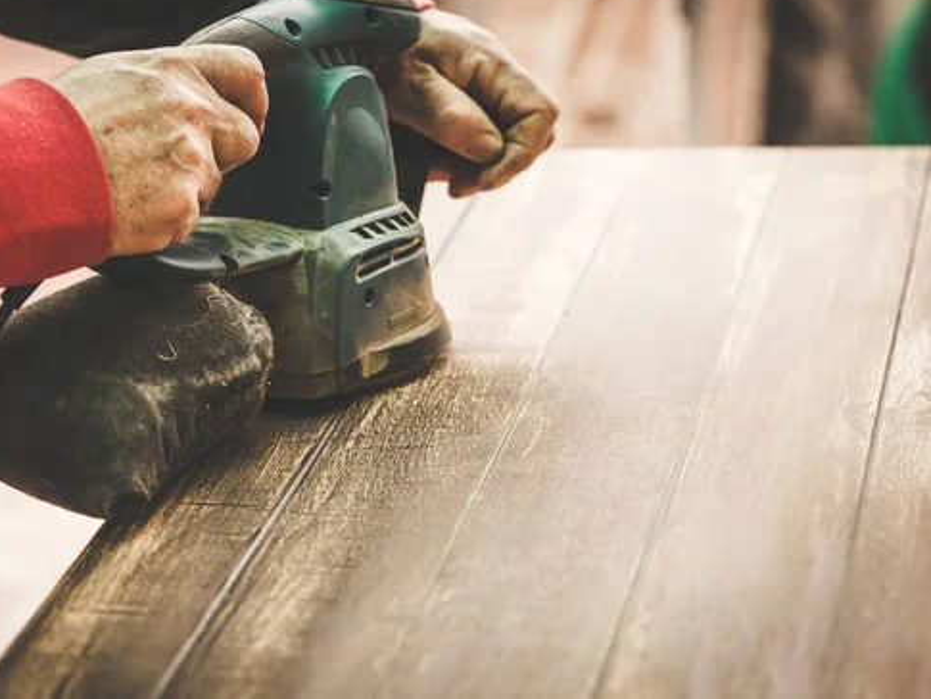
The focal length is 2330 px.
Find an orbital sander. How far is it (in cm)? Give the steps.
Pixel: (217, 289)
Edges: (10, 484), (417, 35)
Size in pixels = sqrt((417 - 10)**2 + (484 - 35)**2) = 606 px
Real size ~ 27.8 cm
Depth = focal length * real size / size in pixels = 2330 * 27.8 / 606 = 106.9 cm
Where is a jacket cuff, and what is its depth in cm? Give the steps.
Pixel: (31, 181)
Edges: (2, 85), (60, 273)
Size in pixels = sqrt((60 - 2)**2 + (273 - 85)**2) = 197 px
Real size ~ 8.0 cm
Depth = focal length * real size / size in pixels = 2330 * 8.0 / 197 = 94.6 cm
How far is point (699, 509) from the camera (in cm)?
97.9
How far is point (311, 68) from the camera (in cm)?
109.0
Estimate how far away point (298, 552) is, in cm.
96.8
